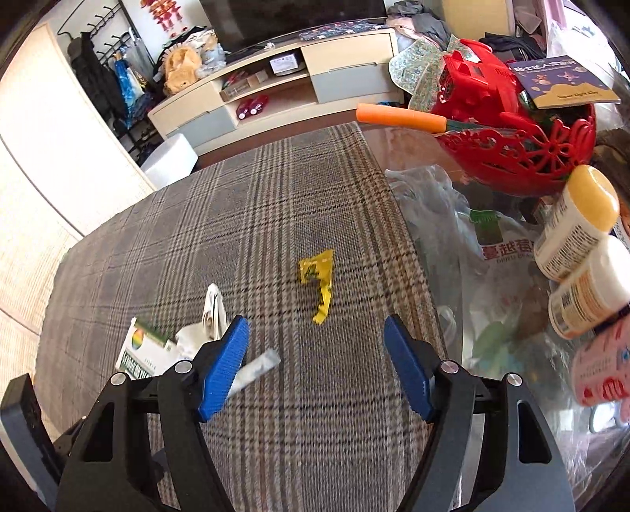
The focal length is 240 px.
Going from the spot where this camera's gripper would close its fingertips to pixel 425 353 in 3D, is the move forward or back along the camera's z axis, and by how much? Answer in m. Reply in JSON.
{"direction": "back", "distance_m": 0.049}

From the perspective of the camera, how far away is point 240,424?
0.151 metres

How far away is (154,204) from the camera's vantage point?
0.378m

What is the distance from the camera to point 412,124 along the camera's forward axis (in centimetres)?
19.6

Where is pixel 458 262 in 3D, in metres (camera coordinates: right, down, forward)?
(0.186, 0.004, 0.272)

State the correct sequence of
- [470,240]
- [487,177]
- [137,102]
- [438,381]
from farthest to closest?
[137,102] → [470,240] → [487,177] → [438,381]

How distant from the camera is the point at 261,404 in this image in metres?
0.158

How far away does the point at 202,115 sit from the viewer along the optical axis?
1133 millimetres

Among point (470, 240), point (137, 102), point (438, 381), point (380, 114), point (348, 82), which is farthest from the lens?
point (137, 102)

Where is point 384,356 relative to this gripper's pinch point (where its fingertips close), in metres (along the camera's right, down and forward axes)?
(0.048, 0.031, 0.026)

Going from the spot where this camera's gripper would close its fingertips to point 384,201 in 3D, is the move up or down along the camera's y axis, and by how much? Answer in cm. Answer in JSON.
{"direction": "up", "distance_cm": 9.2}

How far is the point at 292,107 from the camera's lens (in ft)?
3.864

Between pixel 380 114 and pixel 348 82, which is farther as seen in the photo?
pixel 348 82

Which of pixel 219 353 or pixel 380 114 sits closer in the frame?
pixel 219 353

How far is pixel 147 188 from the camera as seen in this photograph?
1.010 metres

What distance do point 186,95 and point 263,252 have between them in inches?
54.03

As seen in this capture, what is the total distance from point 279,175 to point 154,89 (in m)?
1.811

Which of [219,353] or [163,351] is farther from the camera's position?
[163,351]

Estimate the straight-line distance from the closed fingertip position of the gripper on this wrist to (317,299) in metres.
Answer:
0.064

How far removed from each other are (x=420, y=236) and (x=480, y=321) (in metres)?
0.136

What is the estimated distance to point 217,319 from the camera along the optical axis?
0.167 metres

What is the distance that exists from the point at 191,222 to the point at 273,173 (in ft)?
0.436

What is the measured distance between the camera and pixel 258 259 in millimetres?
234

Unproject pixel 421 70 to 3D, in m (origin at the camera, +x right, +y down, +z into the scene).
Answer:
(0.558, -0.982, 0.881)

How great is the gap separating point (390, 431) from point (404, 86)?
1.389m

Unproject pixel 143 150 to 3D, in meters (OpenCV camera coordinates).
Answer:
(-1.438, -0.916, 1.511)

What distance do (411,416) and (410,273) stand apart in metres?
0.108
